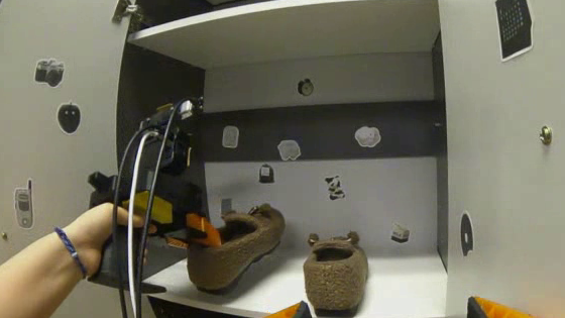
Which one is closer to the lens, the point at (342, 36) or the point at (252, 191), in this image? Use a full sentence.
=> Out of the point at (342, 36) and the point at (252, 191), closest to the camera is the point at (342, 36).
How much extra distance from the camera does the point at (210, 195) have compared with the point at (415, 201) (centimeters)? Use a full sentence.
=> Subtracting the depth of the point at (415, 201) from that of the point at (210, 195) gives 14.4 centimeters.
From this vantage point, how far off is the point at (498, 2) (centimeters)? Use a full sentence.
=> In camera coordinates, the point at (498, 2) has a depth of 13.0 centimeters.
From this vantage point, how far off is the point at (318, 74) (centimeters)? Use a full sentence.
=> The point at (318, 74) is at a depth of 65.5 centimeters.
